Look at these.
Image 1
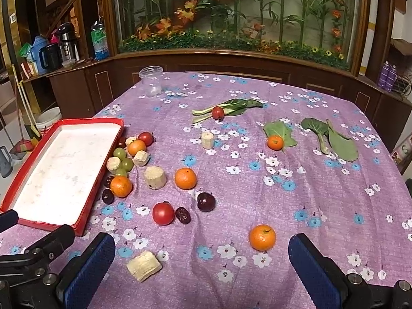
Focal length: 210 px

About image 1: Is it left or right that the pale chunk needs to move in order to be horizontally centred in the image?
right

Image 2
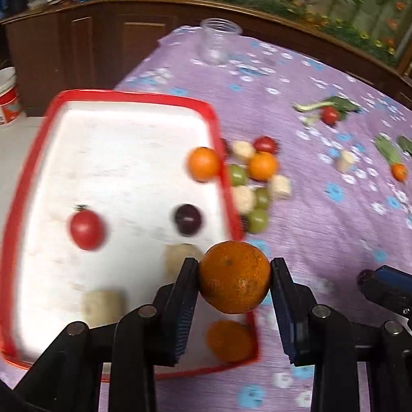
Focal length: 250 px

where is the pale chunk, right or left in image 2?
right

